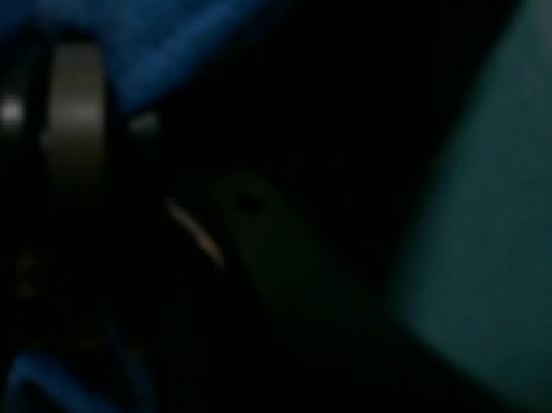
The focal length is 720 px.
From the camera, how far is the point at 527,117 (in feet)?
0.53

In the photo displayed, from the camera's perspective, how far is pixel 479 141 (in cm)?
16.4

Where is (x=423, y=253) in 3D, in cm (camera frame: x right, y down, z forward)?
(3.0, 0.9, 16.7)

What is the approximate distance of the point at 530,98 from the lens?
160 mm

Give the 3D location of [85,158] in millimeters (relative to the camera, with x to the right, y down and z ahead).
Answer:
(-25, -6, 90)

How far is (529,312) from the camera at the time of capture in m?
0.16

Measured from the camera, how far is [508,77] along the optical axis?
0.533 feet

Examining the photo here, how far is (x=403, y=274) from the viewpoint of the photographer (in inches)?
6.62

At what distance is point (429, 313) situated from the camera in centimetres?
16.5

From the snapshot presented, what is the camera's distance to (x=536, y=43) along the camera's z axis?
0.16 metres

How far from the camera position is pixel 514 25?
16.2cm
